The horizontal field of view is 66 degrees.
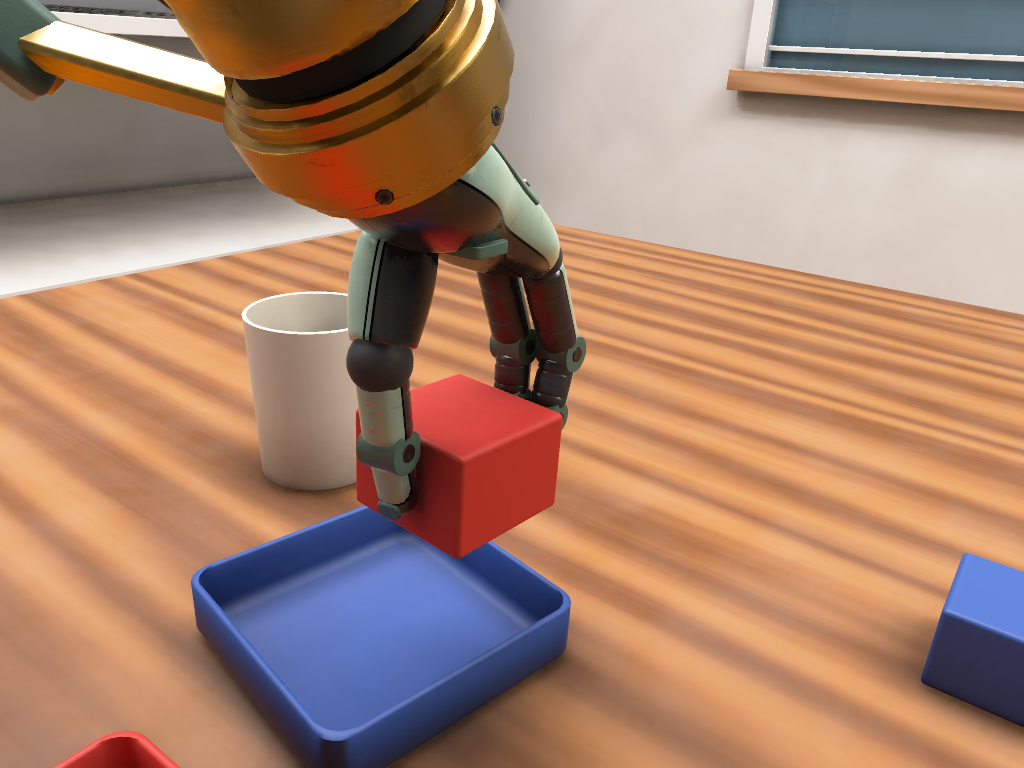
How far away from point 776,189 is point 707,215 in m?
0.21

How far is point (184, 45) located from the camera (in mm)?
2315

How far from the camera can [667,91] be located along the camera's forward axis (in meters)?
2.27

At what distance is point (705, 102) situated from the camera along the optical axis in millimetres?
2213

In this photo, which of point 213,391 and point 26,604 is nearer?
point 26,604

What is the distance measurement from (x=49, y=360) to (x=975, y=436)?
2.093 ft

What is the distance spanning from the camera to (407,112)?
6.00 inches

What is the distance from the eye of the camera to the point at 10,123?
2.01 m

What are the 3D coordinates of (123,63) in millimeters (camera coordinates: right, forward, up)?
(-87, 178, 72)

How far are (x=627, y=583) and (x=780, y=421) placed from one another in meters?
0.22

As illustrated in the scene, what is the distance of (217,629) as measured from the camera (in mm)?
292

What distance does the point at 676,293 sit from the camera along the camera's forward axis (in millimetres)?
808

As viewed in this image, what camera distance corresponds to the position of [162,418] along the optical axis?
1.607ft

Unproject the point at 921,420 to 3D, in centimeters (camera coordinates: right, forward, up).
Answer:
(28.0, 54.4, -2.5)

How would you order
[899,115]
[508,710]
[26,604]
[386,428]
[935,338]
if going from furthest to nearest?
[899,115] → [935,338] → [26,604] → [508,710] → [386,428]

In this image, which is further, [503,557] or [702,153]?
[702,153]

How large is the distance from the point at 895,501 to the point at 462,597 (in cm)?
25.5

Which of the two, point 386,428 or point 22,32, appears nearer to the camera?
point 22,32

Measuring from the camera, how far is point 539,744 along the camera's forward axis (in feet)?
0.90

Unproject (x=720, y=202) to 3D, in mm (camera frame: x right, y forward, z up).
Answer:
(595, 2269, 518)

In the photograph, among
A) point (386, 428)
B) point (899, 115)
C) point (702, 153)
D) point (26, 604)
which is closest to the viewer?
point (386, 428)

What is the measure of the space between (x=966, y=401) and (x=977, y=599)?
32.5 centimetres

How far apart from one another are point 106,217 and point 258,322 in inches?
70.81
